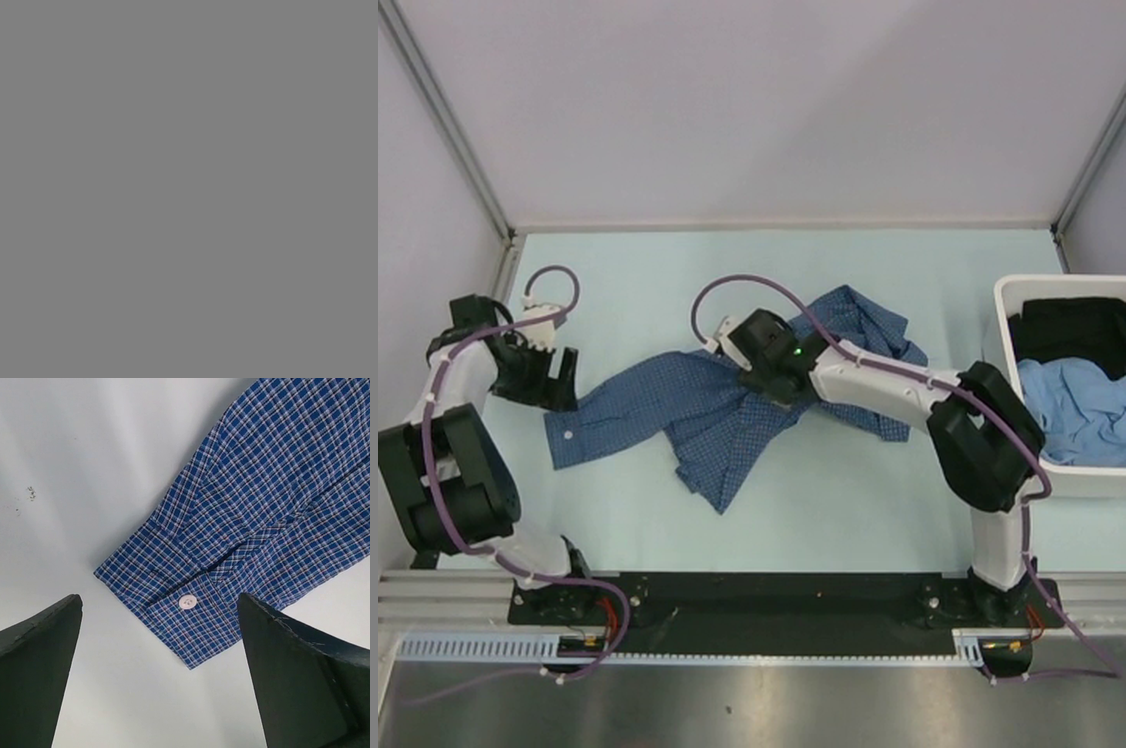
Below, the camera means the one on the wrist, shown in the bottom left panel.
How far off is the sleeve cuff at (159, 571) from whoever took this picture in meters?
approx. 0.204 m
narrower than 0.041 m, the sleeve cuff at (159, 571)?
no
